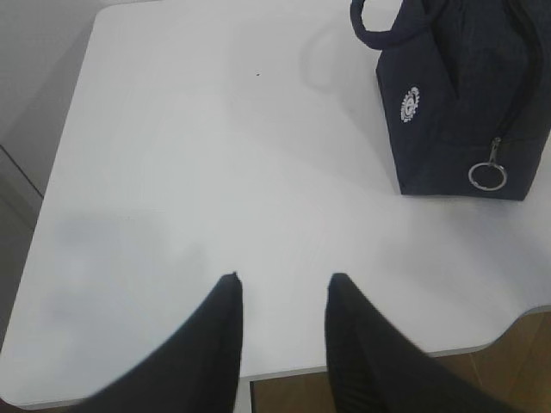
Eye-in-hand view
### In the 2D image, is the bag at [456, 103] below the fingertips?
No.

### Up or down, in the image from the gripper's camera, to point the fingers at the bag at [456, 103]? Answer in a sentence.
Aiming the end effector at the bag at [456, 103] requires, in the camera image, a move up.

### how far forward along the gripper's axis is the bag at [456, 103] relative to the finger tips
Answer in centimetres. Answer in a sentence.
The bag at [456, 103] lies ahead of the gripper tips, along the gripper axis, by 26.1 cm.

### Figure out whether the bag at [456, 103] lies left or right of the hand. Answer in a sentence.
With respect to the fingers, the bag at [456, 103] is located on the right.

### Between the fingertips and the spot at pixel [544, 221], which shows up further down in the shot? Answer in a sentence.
In the shot, the fingertips appear further down.

